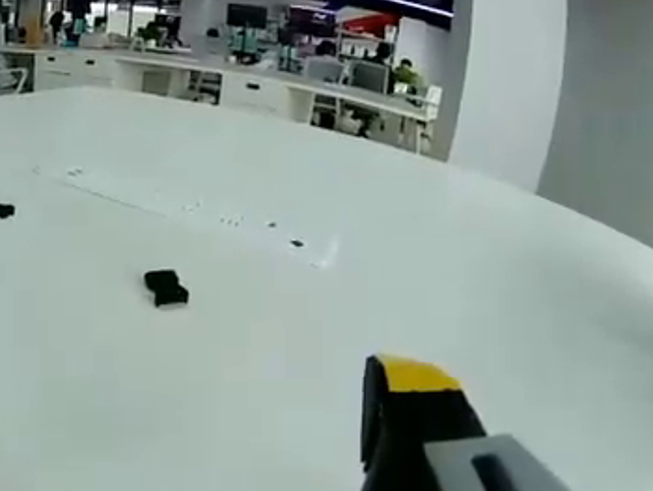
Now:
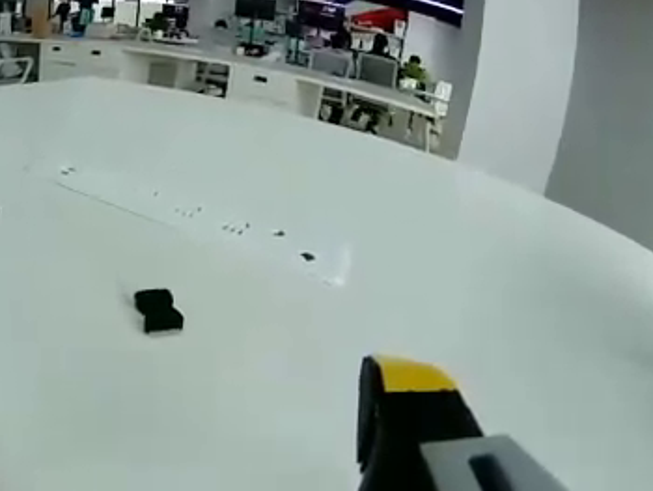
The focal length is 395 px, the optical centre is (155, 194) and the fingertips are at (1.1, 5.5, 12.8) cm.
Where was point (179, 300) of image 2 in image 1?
[183, 279]
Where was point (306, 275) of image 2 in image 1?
[296, 259]
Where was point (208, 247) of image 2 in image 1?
[208, 236]
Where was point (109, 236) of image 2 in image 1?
[116, 228]
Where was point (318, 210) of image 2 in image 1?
[310, 206]
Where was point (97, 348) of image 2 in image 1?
[100, 340]
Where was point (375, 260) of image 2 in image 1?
[362, 248]
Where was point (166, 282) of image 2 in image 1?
[172, 265]
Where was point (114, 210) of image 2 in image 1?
[120, 206]
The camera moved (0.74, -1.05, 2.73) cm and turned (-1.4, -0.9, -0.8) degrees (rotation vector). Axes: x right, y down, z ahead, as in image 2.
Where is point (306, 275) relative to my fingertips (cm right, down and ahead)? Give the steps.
In image 1: (296, 259)
Lens distortion: too large to triangulate
Estimated depth: about 24.2 cm
Right of the camera: about 9.9 cm
Down from the camera: about 5.3 cm
Offset = (right, down, depth) - fingertips = (9.9, 5.3, 24.2) - (1.1, 5.5, 12.8) = (8.8, -0.2, 11.4) cm
Between the fingers? no
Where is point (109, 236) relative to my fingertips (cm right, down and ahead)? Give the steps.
In image 1: (116, 228)
Lens distortion: small
With the camera's turn undone = (116, 228) rotated by (1.4, 0.9, 0.8) degrees = (122, 218)
Shift in y = 218 - 236 = -18 px
Pixels from centre = 218 - 194 = 24 px
Depth = (focal length * move down - pixels from centre * move ahead) / shift = (395 * (-1.05) - 24 * 2.73) / (-18) = (-414.75 - 65.52) / (-18) = -480.27 / (-18) = 26.7 cm
Right of the camera = (x - centre x) * depth / focal length = (109 - 155) * 26.7 / 395 = -3.1 cm
Down from the camera = (y - centre y) * depth / focal length = (236 - 194) * 26.7 / 395 = 2.8 cm
Offset = (right, down, depth) - fingertips = (-3.1, 2.8, 26.7) - (1.1, 5.5, 12.8) = (-4.2, -2.7, 13.9) cm
Between the fingers? no
